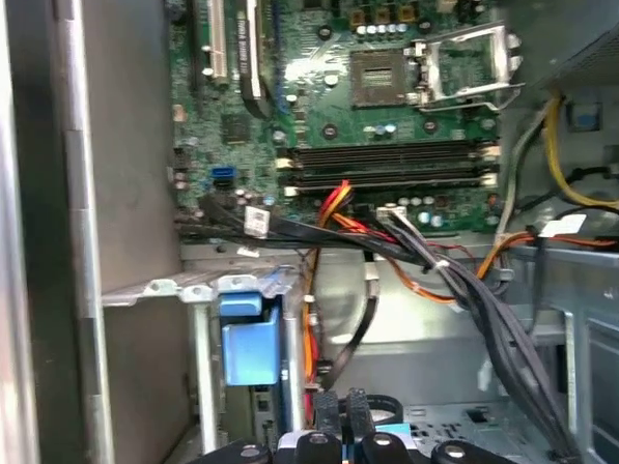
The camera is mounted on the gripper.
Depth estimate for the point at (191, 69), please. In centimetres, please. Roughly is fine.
32cm
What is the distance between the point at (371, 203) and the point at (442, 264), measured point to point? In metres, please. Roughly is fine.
0.08m
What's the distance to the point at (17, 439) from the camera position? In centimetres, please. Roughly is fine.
16cm
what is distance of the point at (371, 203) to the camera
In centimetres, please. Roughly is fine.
31cm
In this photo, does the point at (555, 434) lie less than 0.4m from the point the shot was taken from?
Yes
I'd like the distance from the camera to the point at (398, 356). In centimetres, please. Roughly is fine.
33cm
